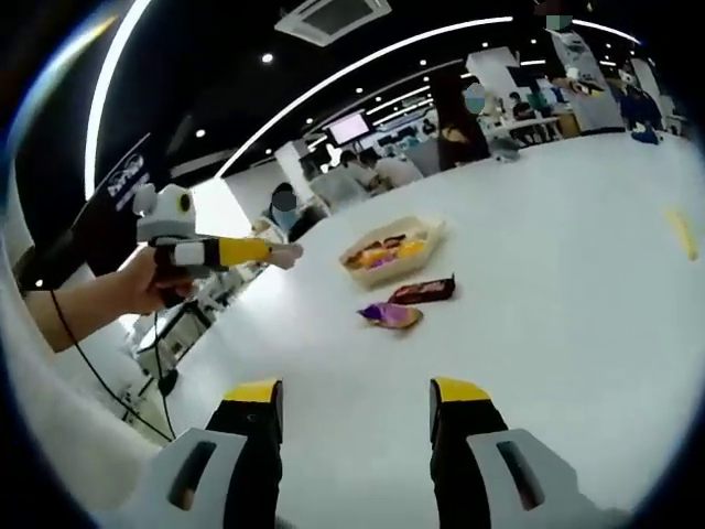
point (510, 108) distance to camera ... 2.417 m
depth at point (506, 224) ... 0.329 m
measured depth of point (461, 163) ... 0.903 m
